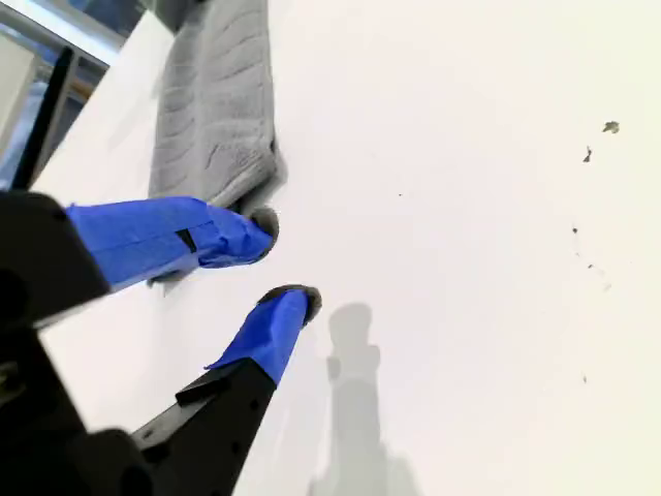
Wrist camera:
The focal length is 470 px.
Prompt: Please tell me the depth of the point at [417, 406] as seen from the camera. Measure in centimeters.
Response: 13.7 cm.

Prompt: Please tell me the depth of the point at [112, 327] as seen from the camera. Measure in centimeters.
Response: 31.1 cm.

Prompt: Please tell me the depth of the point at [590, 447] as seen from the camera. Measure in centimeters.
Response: 10.3 cm.

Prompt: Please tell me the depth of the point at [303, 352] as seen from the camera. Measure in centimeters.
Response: 17.9 cm.

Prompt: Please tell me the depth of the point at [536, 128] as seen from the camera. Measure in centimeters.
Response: 14.5 cm.

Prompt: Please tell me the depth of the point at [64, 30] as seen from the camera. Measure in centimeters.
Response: 233.8 cm.

